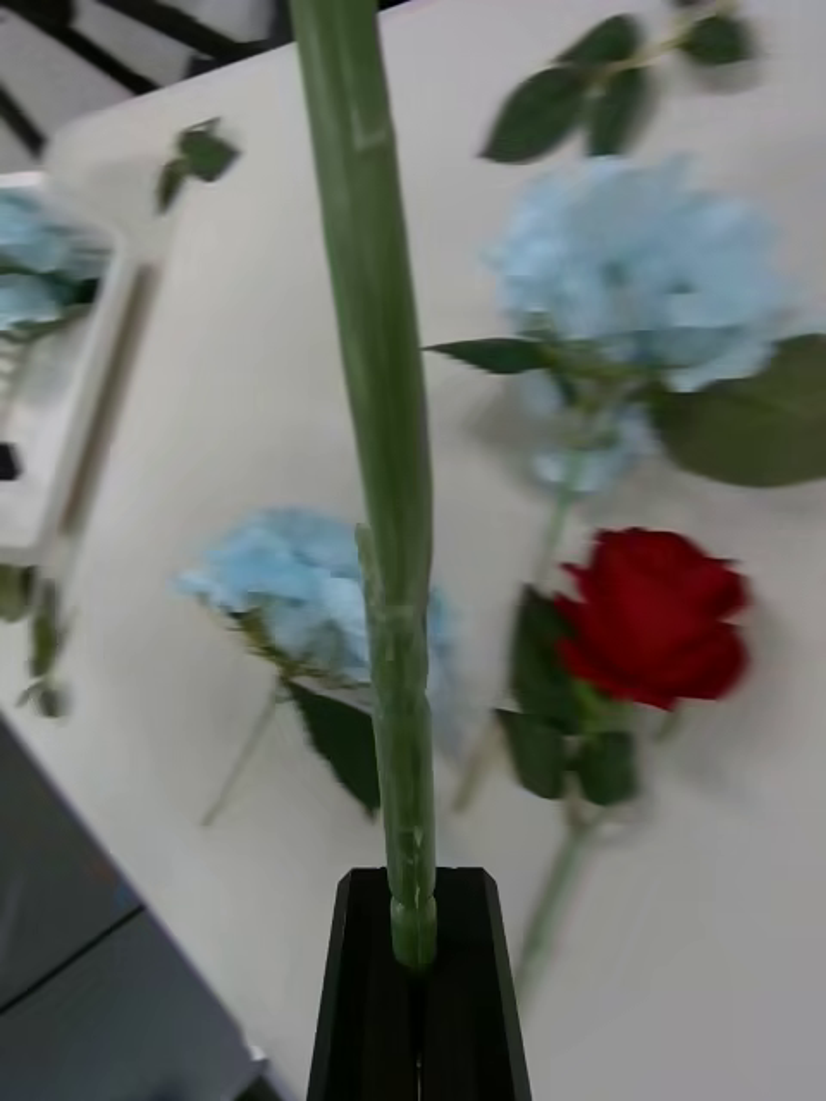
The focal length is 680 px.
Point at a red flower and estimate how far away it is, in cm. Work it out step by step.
Location: (644, 616)
Opposite edges: (648, 703), (653, 532)
Apparent size = sqrt((653 - 648)**2 + (703 - 532)**2) = 171 px
Real size ~ 6.8 cm
Depth = focal length * real size / apparent size = 680 * 6.8 / 171 = 27.0 cm
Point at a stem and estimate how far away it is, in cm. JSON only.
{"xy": [258, 728], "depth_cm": 48.3}
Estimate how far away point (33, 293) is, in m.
0.723
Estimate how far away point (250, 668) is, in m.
0.498
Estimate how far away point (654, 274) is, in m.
0.243
